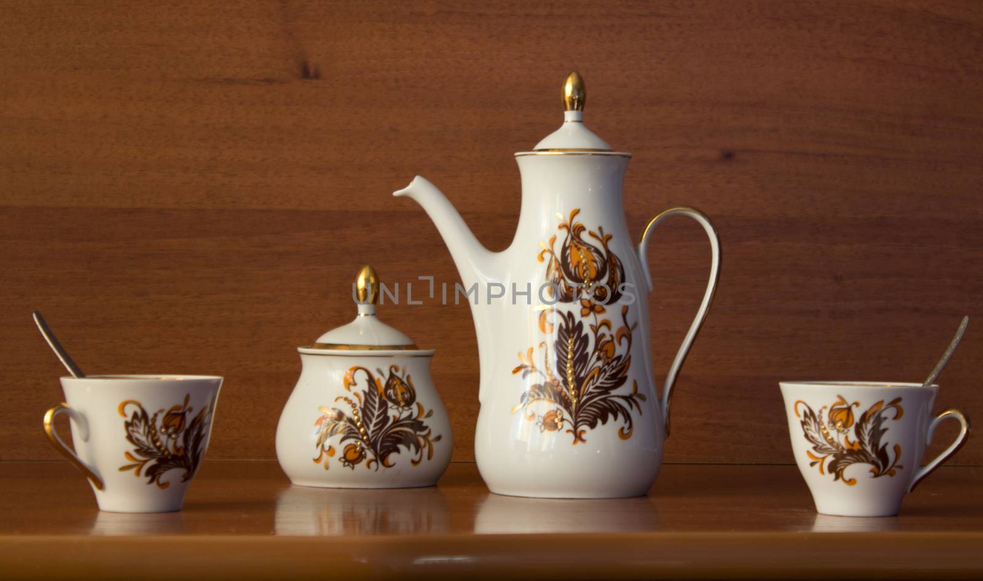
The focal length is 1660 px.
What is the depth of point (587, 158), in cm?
95.7
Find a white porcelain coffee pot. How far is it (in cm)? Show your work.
Location: (565, 323)
Endpoints: (571, 73), (577, 494)
Span in the image = √((577 - 571)² + (494 - 73)²) = 421 px
Actual span ≈ 24.3 cm
Distance = focal length · actual span / span in the image = 1660 · 24.3 / 421 = 95.8 cm
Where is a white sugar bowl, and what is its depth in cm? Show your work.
Location: (365, 409)
Endpoints: (361, 487), (371, 268)
Span in the image = √((371 - 361)² + (487 - 268)²) = 219 px
Actual span ≈ 13.2 cm
Distance = focal length · actual span / span in the image = 1660 · 13.2 / 219 = 100.1 cm
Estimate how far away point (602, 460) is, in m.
0.933
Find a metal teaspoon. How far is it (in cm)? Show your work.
Location: (948, 352)
Endpoints: (926, 386), (968, 315)
Span in the image = √((968 - 926)² + (386 - 315)²) = 82 px
Actual span ≈ 4.7 cm
Distance = focal length · actual span / span in the image = 1660 · 4.7 / 82 = 95.1 cm
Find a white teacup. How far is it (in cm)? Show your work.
Location: (864, 443)
Endpoints: (791, 438), (961, 444)
Span in the image = √((961 - 791)² + (444 - 438)²) = 170 px
Actual span ≈ 9.0 cm
Distance = focal length · actual span / span in the image = 1660 · 9.0 / 170 = 87.9 cm
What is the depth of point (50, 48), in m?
1.119
